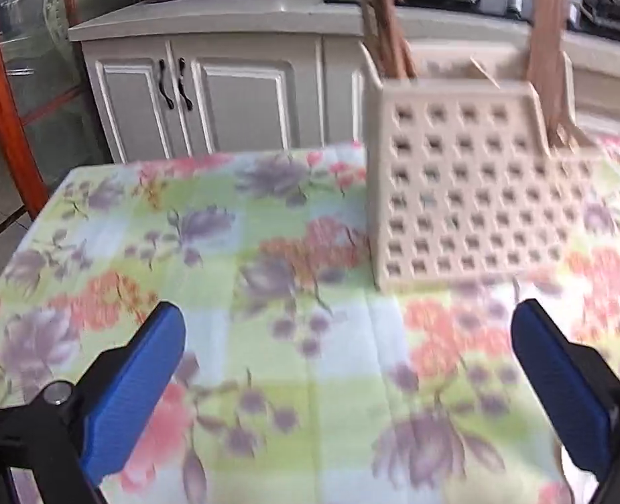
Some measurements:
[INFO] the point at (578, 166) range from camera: 20.4 cm
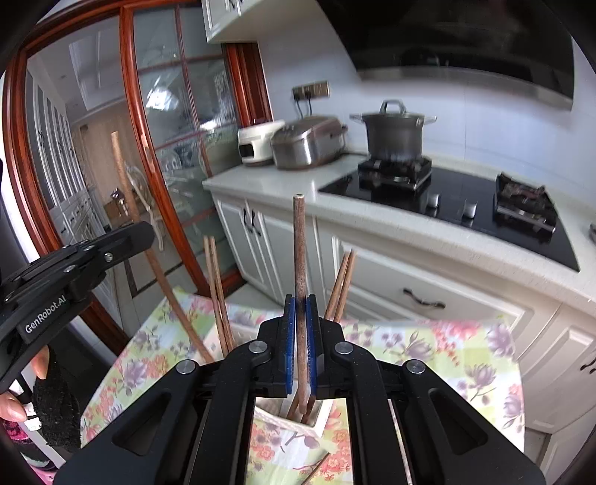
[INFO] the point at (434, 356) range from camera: 30.2 cm
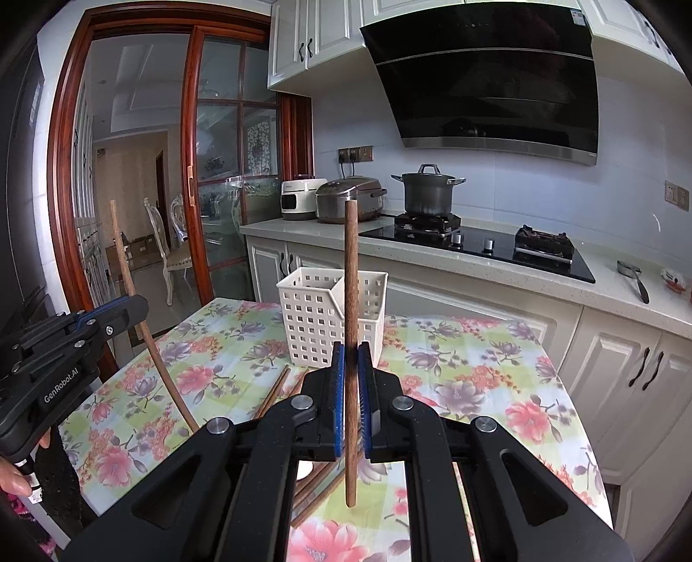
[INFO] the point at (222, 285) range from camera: 153.8 cm
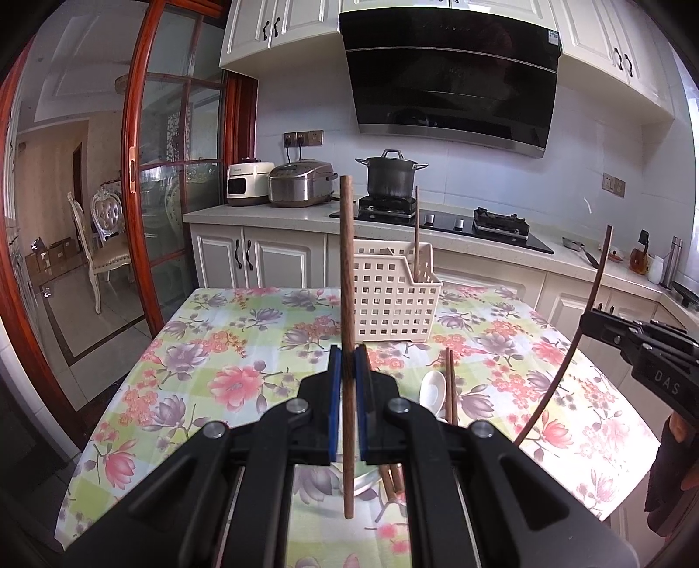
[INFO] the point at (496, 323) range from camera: 48.6 cm
